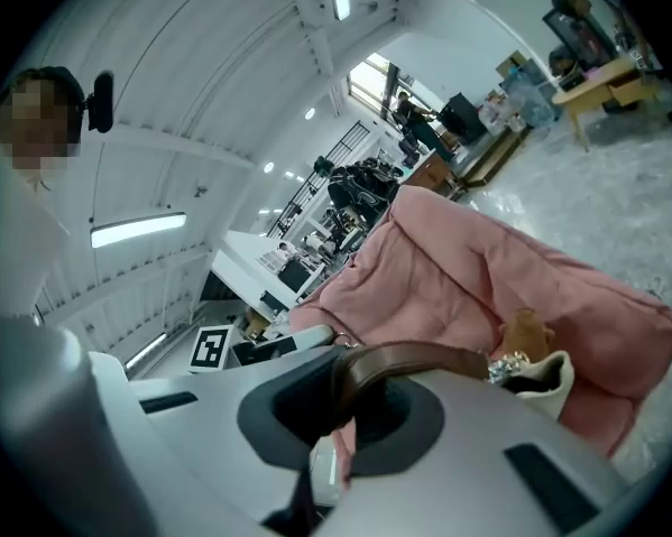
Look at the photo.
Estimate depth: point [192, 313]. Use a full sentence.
The distance from the camera to point [192, 313] is 370 centimetres.
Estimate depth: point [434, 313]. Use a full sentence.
The distance from the camera to point [434, 313] is 42 centimetres.
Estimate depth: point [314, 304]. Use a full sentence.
The distance from the camera to point [314, 304] is 58 centimetres.
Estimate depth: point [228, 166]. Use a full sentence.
The distance from the camera to point [228, 166] is 204 centimetres.
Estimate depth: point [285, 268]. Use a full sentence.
The distance from the camera to point [285, 268] is 318 centimetres.
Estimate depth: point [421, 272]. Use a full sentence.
The distance from the camera to point [421, 272] is 45 centimetres.
